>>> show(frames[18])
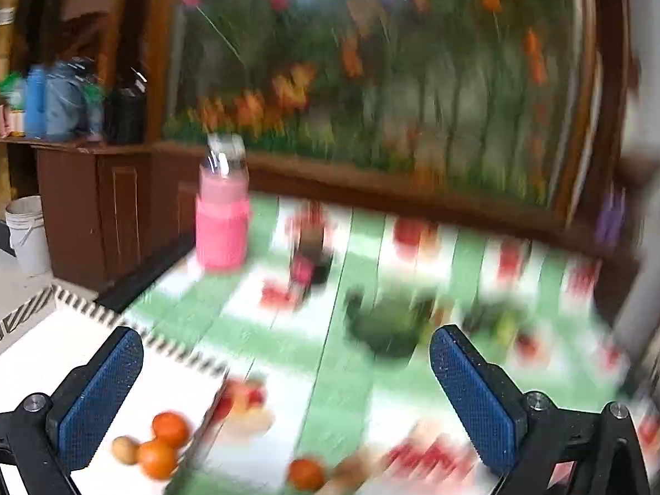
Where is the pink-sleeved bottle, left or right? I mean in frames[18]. left
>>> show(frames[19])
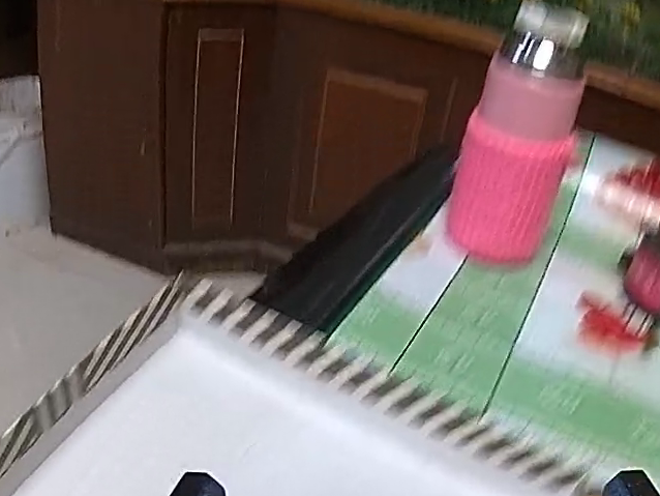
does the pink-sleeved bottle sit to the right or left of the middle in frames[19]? right
